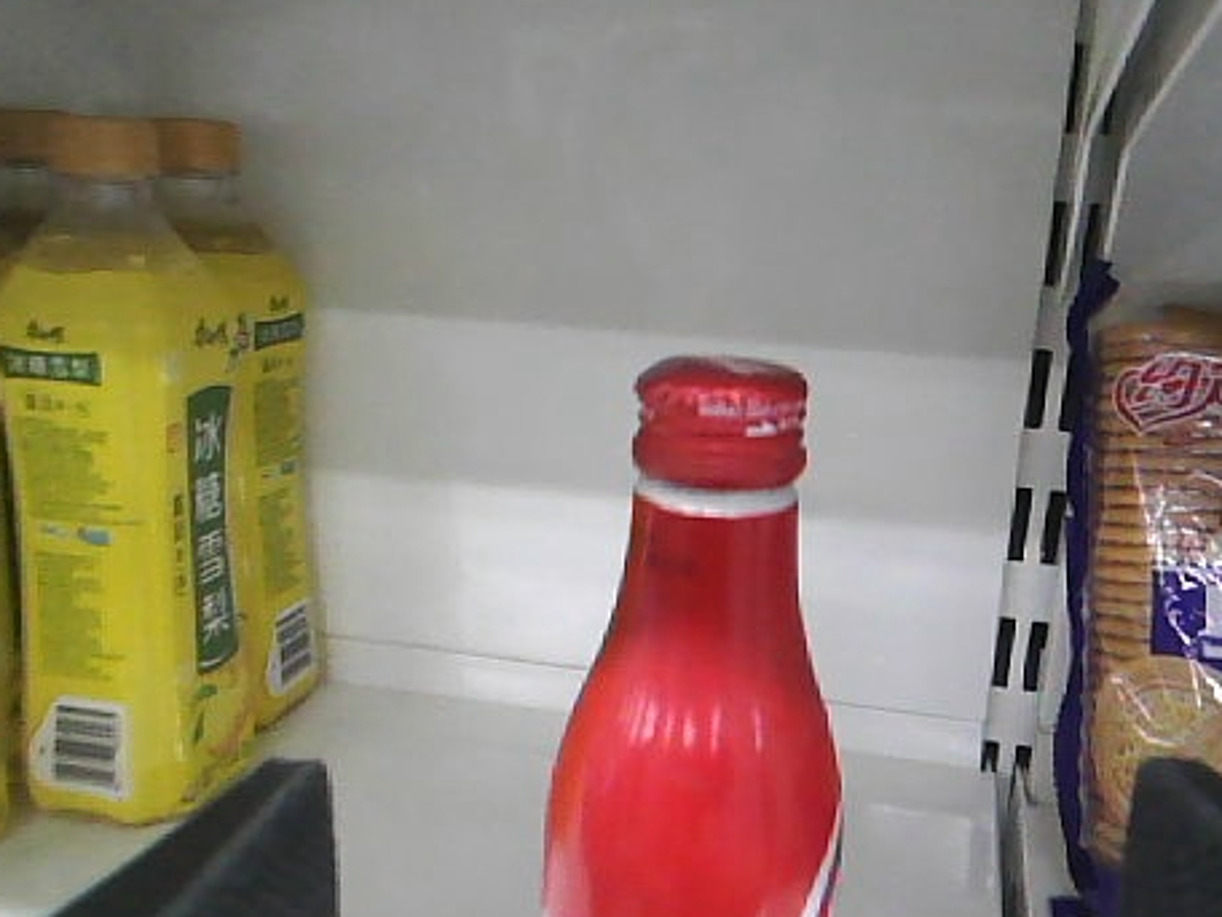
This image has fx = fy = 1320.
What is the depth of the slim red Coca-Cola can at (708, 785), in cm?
23.1
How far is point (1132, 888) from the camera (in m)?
0.118
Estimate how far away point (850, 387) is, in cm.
48.5
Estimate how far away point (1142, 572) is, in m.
0.399
